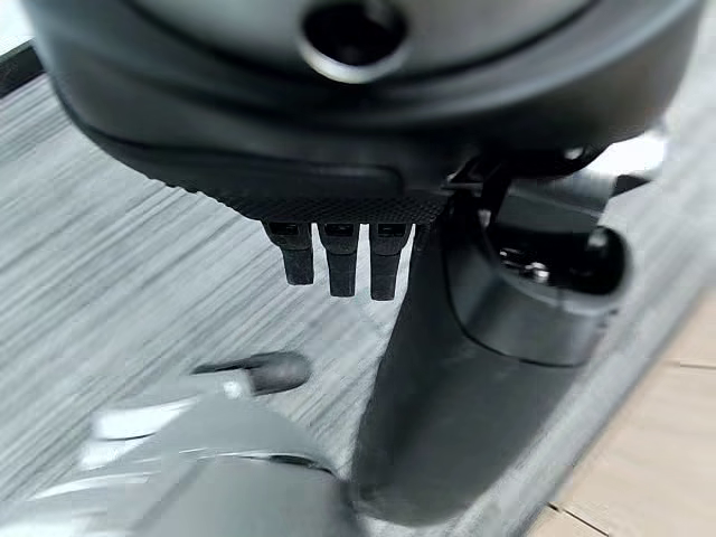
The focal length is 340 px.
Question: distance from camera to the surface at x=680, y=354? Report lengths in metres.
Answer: 0.617

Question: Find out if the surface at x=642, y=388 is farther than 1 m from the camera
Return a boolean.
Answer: False

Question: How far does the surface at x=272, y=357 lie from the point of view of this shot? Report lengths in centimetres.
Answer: 50.8

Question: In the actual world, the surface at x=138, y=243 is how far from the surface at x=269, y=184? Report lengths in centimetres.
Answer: 56.6

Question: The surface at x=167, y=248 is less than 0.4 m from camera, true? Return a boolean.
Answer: False

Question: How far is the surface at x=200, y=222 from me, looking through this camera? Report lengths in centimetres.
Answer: 52.9

